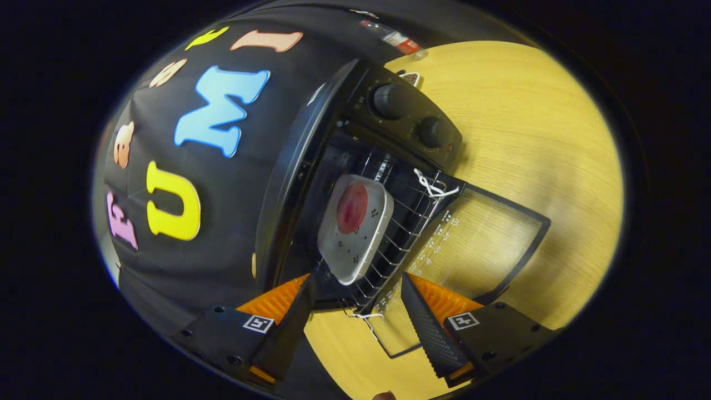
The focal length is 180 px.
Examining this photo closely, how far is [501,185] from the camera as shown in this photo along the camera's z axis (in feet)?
0.538

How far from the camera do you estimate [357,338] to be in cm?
27.9

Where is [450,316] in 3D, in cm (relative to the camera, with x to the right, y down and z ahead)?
(4.5, 6.3, 6.7)

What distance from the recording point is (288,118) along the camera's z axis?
0.480 m

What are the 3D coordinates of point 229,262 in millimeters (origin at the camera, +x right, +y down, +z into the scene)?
(-513, 249, 550)

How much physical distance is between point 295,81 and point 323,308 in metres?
0.693

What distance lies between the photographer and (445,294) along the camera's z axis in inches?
3.98

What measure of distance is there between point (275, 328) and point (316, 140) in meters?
0.134

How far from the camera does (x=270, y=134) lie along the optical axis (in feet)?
1.567

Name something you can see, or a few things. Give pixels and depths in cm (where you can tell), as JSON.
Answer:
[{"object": "toaster oven", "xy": [310, 167], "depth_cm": 12.4}, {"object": "plate", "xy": [356, 244], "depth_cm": 22.7}, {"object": "table", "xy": [532, 138]}]

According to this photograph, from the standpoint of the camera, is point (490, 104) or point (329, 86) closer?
point (329, 86)

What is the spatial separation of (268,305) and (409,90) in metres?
0.209

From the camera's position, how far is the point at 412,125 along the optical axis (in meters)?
0.147

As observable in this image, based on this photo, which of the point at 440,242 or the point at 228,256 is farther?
the point at 228,256

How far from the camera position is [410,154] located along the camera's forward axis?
168 millimetres

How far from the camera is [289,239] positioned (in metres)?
0.143

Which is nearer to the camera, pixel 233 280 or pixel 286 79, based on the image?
pixel 286 79

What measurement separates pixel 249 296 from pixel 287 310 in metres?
0.817
